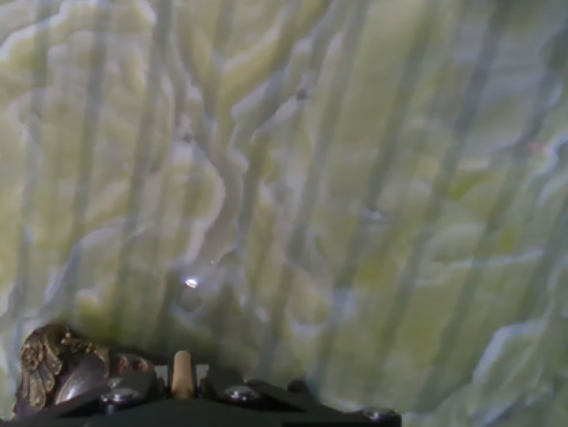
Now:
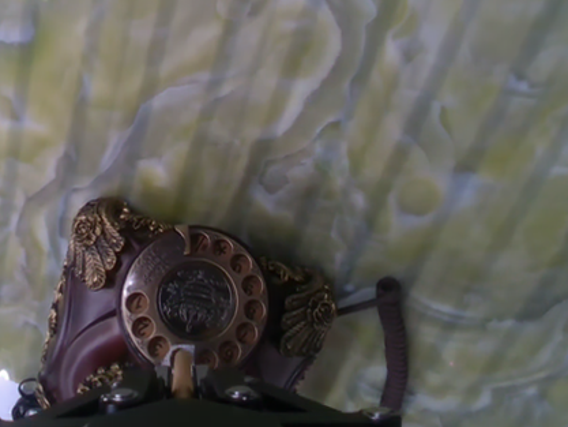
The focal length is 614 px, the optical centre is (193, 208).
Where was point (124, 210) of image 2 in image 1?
[66, 335]
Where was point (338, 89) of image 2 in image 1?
[229, 225]
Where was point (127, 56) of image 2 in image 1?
[57, 208]
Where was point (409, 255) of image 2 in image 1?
[312, 360]
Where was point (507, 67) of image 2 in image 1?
[360, 202]
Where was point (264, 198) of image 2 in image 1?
[184, 317]
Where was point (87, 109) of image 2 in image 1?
[30, 252]
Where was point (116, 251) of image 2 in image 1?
[55, 374]
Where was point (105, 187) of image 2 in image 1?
[50, 315]
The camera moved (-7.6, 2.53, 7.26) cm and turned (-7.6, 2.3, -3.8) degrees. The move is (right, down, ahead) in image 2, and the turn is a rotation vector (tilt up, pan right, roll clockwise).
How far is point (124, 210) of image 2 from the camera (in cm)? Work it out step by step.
In image 1: (66, 335)
Lens distortion: small
Corrected for the turn = (66, 335) rotated by (7.6, -2.3, 3.8) degrees = (37, 243)
Disparity in x = 37 - 124 = -87 px
Pixels from centre = 37 - 193 = -156 px
Depth = (focal length * move right - pixels from centre * move ahead) / disparity = (614 * (-7.6) - (-156) * 7.26) / (-87) = (-4666.4 - (-1132.56)) / (-87) = -3533.84 / (-87) = 40.6 cm
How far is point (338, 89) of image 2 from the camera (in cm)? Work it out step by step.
In image 1: (229, 225)
Lens distortion: small
Corrected for the turn = (229, 225) rotated by (7.6, -2.3, 3.8) degrees = (206, 145)
Disparity in x = 206 - 338 = -132 px
Pixels from centre = 206 - 193 = 13 px
Depth = (focal length * move right - pixels from centre * move ahead) / disparity = (614 * (-7.6) - 13 * 7.26) / (-132) = (-4666.4 - 94.38) / (-132) = -4760.78 / (-132) = 36.1 cm
